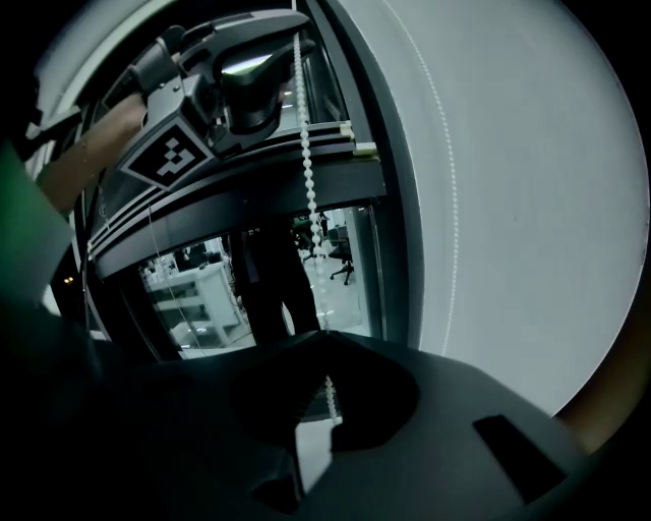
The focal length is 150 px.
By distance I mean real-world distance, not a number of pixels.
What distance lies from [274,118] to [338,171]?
13.2 cm

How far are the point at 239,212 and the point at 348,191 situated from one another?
176 millimetres

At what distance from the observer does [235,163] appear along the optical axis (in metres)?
0.195

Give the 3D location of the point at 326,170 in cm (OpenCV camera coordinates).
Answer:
(-0.1, -13.5, 21.8)

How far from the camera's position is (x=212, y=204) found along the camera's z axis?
0.212 meters

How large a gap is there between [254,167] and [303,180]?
78 mm

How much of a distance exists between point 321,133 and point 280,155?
0.238 feet

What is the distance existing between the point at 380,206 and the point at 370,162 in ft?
0.258

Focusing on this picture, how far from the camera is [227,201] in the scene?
0.215 m

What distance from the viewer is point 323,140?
20.0 centimetres

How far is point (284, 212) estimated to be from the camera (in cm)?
22.9

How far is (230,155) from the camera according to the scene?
4.42 inches

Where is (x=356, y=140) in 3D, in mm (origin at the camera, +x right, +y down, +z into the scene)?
(46, -178, 199)

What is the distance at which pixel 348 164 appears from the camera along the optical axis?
0.712 ft

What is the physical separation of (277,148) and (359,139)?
126 mm

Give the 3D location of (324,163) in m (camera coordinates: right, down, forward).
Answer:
(-0.002, -0.145, 0.214)

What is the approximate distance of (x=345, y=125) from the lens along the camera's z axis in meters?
0.195

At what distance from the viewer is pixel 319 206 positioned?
23.4cm
